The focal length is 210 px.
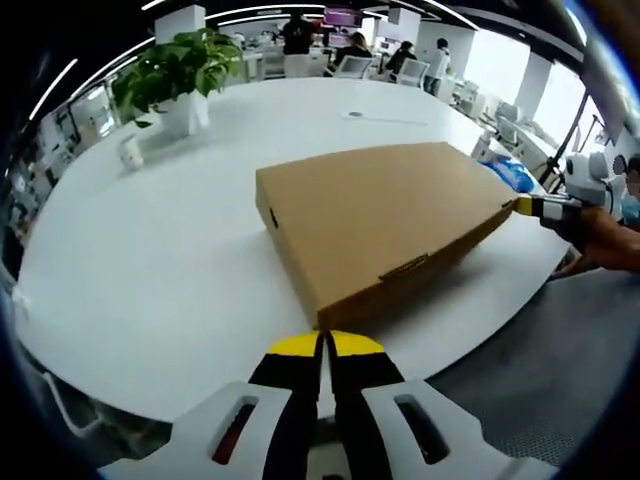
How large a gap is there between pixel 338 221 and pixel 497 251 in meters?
0.315

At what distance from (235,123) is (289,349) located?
0.571 m

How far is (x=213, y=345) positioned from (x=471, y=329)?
0.301 m

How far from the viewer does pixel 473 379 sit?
6.40 inches

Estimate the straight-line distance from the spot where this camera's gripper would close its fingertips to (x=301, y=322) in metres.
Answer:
0.091

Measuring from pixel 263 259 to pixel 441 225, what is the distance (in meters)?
0.194

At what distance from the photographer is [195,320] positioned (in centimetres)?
18.9

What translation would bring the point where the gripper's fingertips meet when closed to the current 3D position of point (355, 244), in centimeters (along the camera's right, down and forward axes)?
(2.1, -4.7, 1.1)

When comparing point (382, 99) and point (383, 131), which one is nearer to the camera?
point (383, 131)

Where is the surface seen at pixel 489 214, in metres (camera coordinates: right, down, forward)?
(0.170, -0.025, 0.173)

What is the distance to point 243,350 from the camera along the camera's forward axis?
0.592 ft

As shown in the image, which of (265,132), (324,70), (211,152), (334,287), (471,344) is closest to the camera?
(334,287)

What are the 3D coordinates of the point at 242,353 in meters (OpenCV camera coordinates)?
(-0.085, 0.115, 0.179)

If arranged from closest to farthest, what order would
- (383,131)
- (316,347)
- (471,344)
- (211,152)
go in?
(316,347) < (471,344) < (211,152) < (383,131)

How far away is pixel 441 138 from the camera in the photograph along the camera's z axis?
0.508 metres

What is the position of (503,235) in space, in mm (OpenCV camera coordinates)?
(336, -6, 301)

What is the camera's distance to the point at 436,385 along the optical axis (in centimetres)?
16.4

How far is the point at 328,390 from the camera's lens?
16.6cm

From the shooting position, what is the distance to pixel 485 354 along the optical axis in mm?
180

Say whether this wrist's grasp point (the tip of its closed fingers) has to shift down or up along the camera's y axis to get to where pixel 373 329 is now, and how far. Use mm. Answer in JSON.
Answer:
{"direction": "down", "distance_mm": 45}

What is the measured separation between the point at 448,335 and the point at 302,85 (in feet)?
3.164

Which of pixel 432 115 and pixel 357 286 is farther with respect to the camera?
pixel 432 115

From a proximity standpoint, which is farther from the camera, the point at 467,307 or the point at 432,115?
the point at 432,115

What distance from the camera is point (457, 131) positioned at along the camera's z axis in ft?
1.908

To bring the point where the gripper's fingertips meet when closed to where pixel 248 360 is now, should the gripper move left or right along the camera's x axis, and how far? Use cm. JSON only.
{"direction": "left", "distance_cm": 7.6}

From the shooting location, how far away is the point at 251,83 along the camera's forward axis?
2.565 feet

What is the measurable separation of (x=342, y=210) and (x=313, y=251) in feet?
0.139
